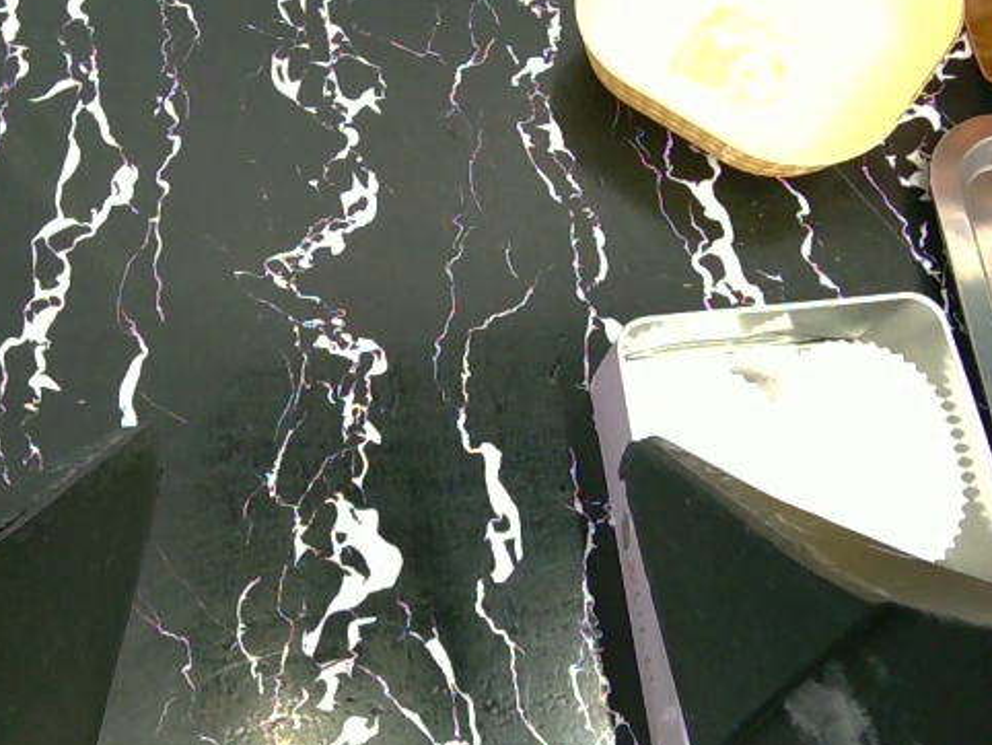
Measured left/right from the fingertips, the small tin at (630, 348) sits 3.2 inches to the right.
The gap between the jaw tips and the yellow dish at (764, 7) is about 13.1 inches.
From where the picture was taken, the small tin is about 11.4 inches away.
